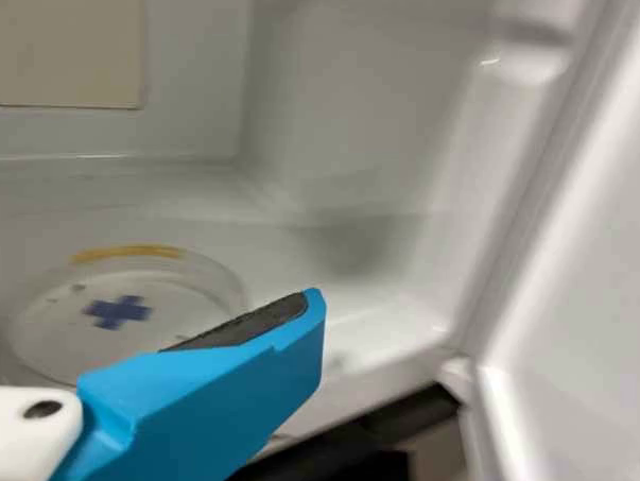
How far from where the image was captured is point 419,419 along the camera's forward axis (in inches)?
10.13

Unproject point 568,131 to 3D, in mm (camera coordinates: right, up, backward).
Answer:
(103, 45, -201)

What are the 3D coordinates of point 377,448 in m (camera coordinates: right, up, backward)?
(0.029, -0.104, -0.242)

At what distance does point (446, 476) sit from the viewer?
257 millimetres

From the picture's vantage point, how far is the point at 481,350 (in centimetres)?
24.9

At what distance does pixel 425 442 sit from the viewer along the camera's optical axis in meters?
0.257

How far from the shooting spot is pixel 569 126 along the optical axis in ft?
0.658

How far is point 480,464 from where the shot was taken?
0.234 m

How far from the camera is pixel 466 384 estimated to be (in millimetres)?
252

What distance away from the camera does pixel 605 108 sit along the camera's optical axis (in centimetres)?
18.8

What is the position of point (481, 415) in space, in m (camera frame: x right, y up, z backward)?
(0.079, -0.086, -0.237)

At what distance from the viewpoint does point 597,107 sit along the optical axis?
19.1 centimetres
